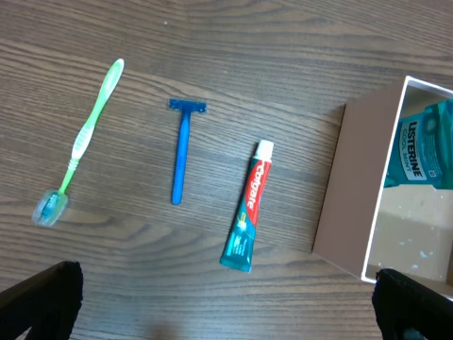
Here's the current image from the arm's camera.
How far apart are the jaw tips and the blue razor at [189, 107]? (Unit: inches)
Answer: From the end effector fingertips to the blue razor at [189, 107] it is 10.4 inches.
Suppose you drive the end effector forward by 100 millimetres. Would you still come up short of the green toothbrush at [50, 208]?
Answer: Yep
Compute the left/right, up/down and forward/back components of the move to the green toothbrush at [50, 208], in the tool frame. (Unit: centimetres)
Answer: In the end effector's frame, the offset from the fingertips to the green toothbrush at [50, 208] is 17.2 centimetres left, 9.2 centimetres down and 18.1 centimetres forward.
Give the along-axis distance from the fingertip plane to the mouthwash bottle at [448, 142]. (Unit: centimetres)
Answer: The approach depth from the fingertips to the mouthwash bottle at [448, 142] is about 15.7 centimetres.
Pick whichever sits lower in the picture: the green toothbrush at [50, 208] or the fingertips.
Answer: The fingertips are lower in the picture.
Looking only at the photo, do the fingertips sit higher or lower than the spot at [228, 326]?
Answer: The fingertips are higher in the photo.
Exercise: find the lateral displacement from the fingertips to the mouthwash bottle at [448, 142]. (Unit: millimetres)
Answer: Compared with the fingertips, the mouthwash bottle at [448, 142] sits off to the side by 177 millimetres right.
